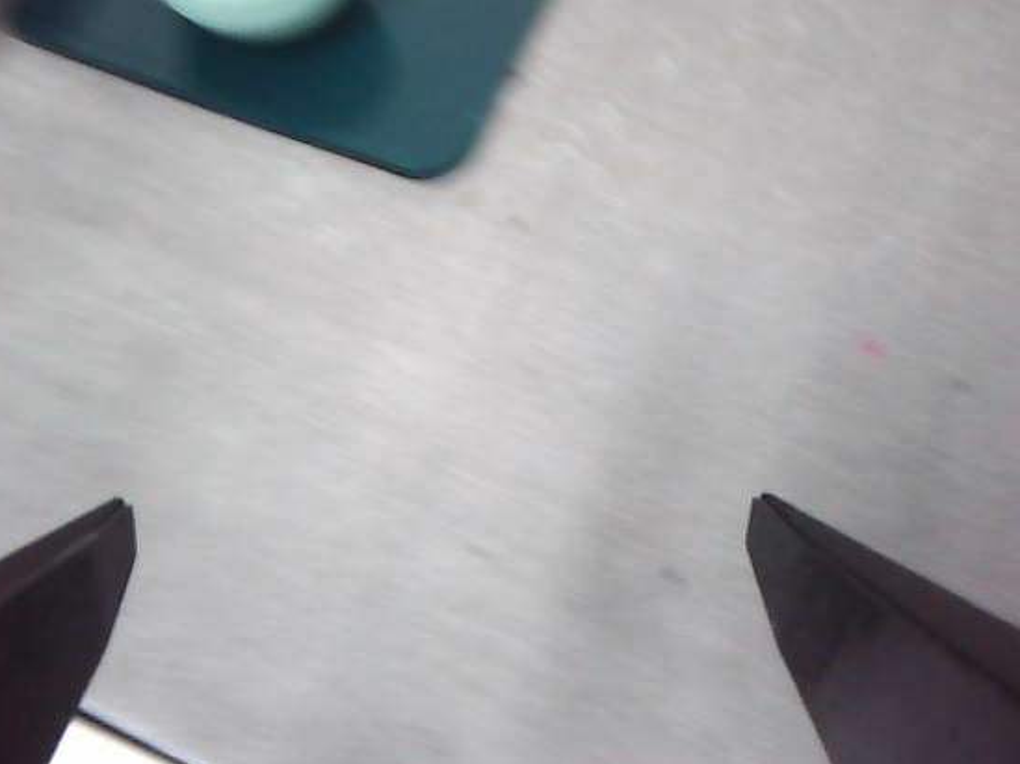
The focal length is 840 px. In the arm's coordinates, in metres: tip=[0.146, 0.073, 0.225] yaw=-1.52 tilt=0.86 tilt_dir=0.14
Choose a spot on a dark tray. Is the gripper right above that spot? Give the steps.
Dark tray: pixel (391, 88)
Going straight down, the gripper lands at: (493, 668)
Error right in the picture ≈ -0.045 m
Error up in the picture ≈ 0.268 m
Picture right, in the arm's axes = (cos(yaw), sin(yaw)) = (cos(-1.52), sin(-1.52)) = (0.051, -0.999)
Picture up, in the arm's axes = (-sin(yaw), cos(yaw)) = (0.999, 0.051)
Move = error right × picture right + error up × picture up = -0.045 × (0.051, -0.999) + 0.268 × (0.999, 0.051) = (0.265, 0.059) m
Target = tip + move = (0.146, 0.073) + (0.265, 0.059) = (0.411, 0.132) m
Distance to move = √(0.265² + 0.059²) = 0.271 m
Lined up (within 0.02 m)? 0.271 ≥ 0.02, so no
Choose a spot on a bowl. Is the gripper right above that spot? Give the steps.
Bowl: pixel (279, 4)
Going straight down, the gripper lands at: (493, 668)
Error right in the picture ≈ -0.095 m
Error up in the picture ≈ 0.286 m
Picture right, in the arm's axes = (cos(yaw), sin(yaw)) = (cos(-1.52), sin(-1.52)) = (0.051, -0.999)
Picture up, in the arm's axes = (-sin(yaw), cos(yaw)) = (0.999, 0.051)
Move = error right × picture right + error up × picture up = -0.095 × (0.051, -0.999) + 0.286 × (0.999, 0.051) = (0.281, 0.109) m
Target = tip + move = (0.146, 0.073) + (0.281, 0.109) = (0.427, 0.182) m
Distance to move = √(0.281² + 0.109²) = 0.301 m
Lined up (within 0.02 m)? 0.301 ≥ 0.02, so no
